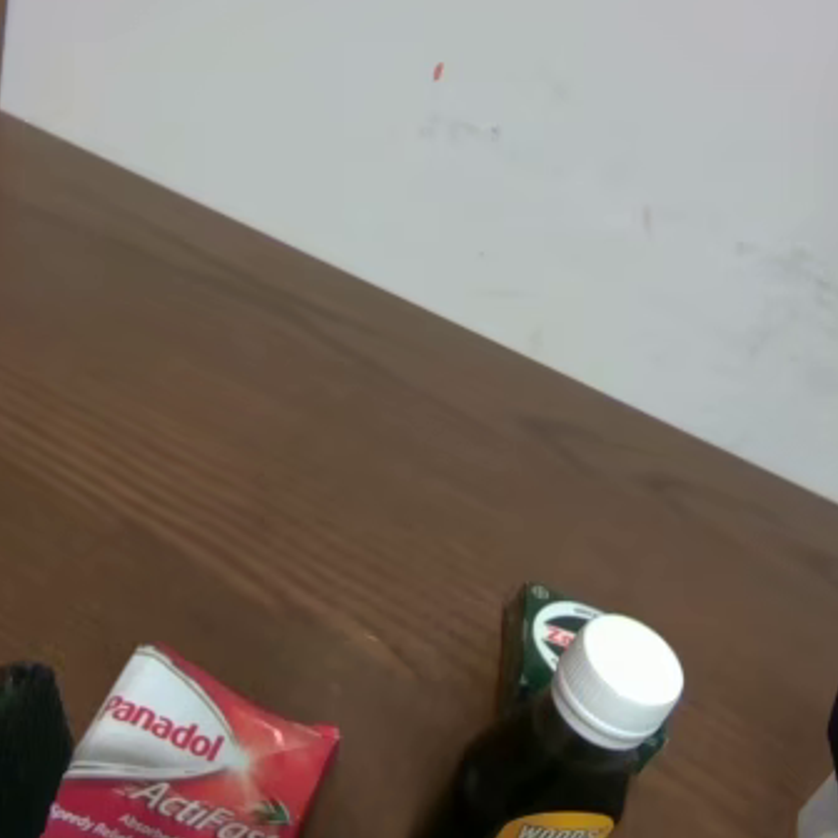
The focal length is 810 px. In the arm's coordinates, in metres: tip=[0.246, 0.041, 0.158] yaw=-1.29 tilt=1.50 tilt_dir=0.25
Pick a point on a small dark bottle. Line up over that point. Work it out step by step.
Small dark bottle: pixel (532, 801)
Spot straight below the gripper: below the picture
Gap right in the picture ≈ 0.070 m
Gap up in the picture ≈ 0.069 m
Picture right, in the arm's axes = (cos(yaw), sin(yaw)) = (cos(-1.29), sin(-1.29)) = (0.277, -0.961)
Picture up, in the arm's axes = (-sin(yaw), cos(yaw)) = (0.961, 0.277)
Move = gap right * picture right + gap up * picture up = 0.070 * (0.277, -0.961) + 0.069 * (0.961, 0.277) = (0.086, -0.048) m
New position = tip + move = (0.246, 0.041) + (0.086, -0.048) = (0.332, -0.007) m
Length of the move = sqrt(0.086^2 + (-0.048)^2) = 0.098 m
Lined up before the move (within 0.02 m)? 0.098 >= 0.02, so no
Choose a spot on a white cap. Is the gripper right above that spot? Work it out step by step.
White cap: pixel (619, 677)
Spot straight below the gripper: below the picture
Gap right in the picture ≈ 0.074 m
Gap up in the picture ≈ 0.077 m
Picture right, in the arm's axes = (cos(yaw), sin(yaw)) = (cos(-1.29), sin(-1.29)) = (0.277, -0.961)
Picture up, in the arm's axes = (-sin(yaw), cos(yaw)) = (0.961, 0.277)
Move = gap right * picture right + gap up * picture up = 0.074 * (0.277, -0.961) + 0.077 * (0.961, 0.277) = (0.094, -0.050) m
New position = tip + move = (0.246, 0.041) + (0.094, -0.050) = (0.340, -0.009) m
Length of the move = sqrt(0.094^2 + (-0.050)^2) = 0.106 m
Lined up (within 0.02 m)? 0.106 >= 0.02, so no
